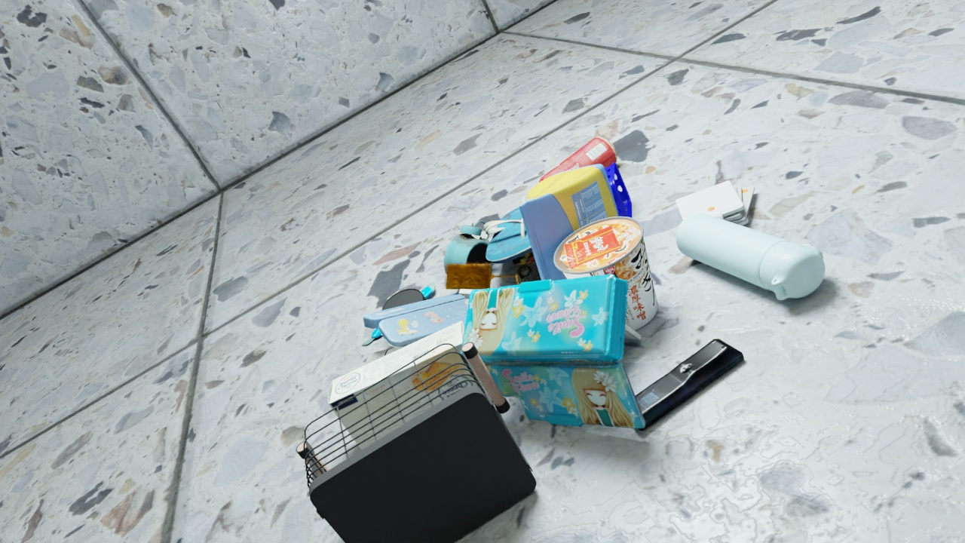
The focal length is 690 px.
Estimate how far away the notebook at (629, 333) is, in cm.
92.9
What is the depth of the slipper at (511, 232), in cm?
119.4
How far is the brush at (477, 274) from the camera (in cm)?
114.6
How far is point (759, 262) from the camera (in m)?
0.867
